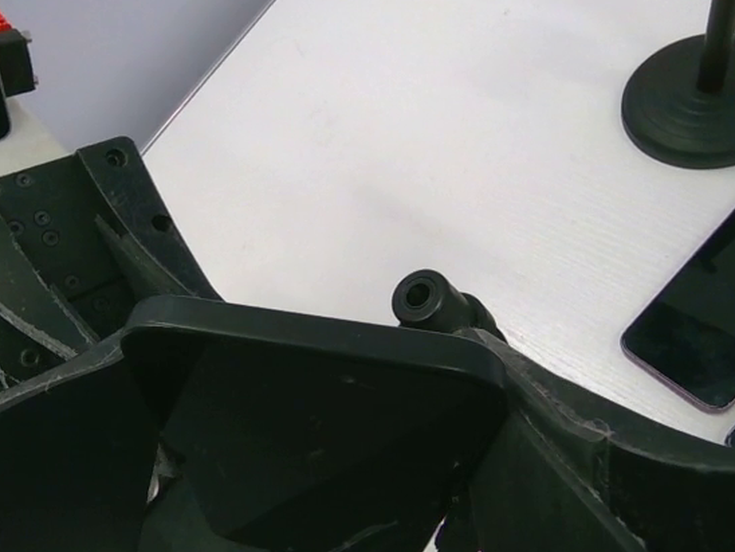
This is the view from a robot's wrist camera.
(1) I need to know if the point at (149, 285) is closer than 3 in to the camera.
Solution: No
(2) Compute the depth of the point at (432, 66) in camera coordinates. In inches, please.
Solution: Approx. 21.9 in
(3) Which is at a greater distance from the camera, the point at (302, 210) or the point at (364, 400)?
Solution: The point at (302, 210)
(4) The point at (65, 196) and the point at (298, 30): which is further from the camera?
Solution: The point at (298, 30)
